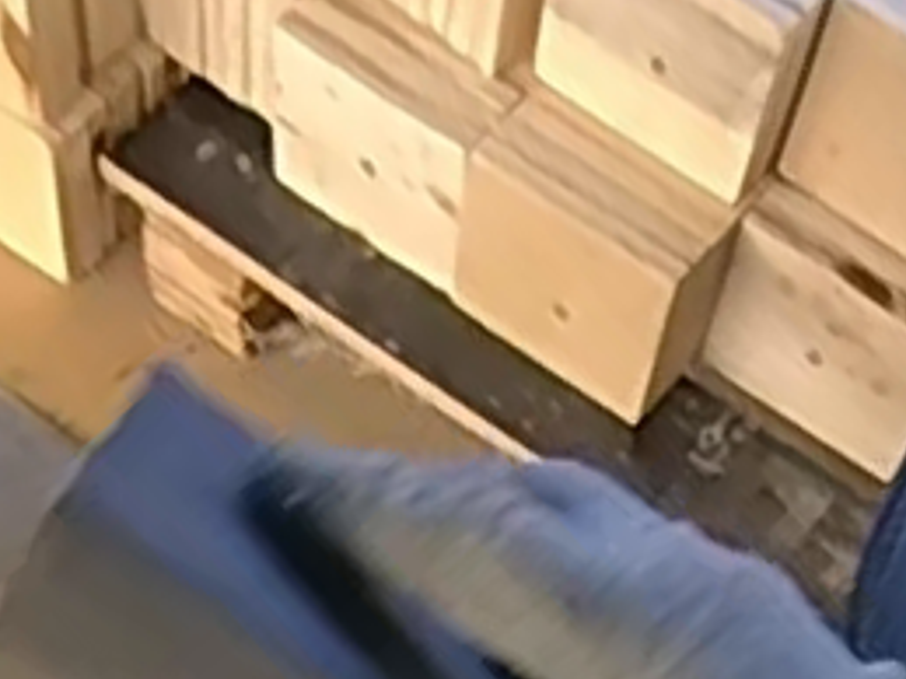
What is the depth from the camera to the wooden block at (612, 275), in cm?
74.4
